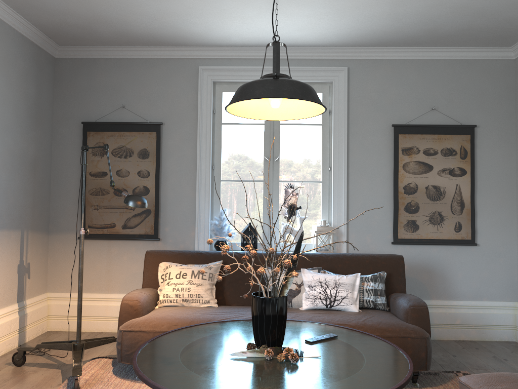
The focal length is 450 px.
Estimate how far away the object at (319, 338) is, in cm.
239.3
